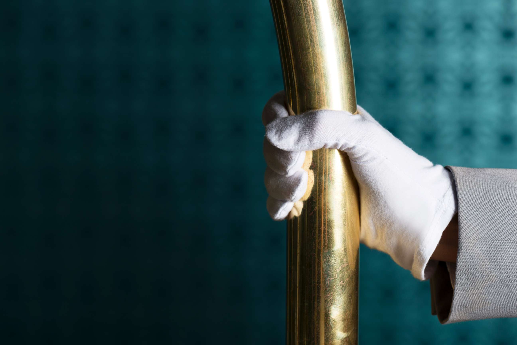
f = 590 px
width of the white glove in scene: 3.8 in
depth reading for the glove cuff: 16.6 in
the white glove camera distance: 15.7 in
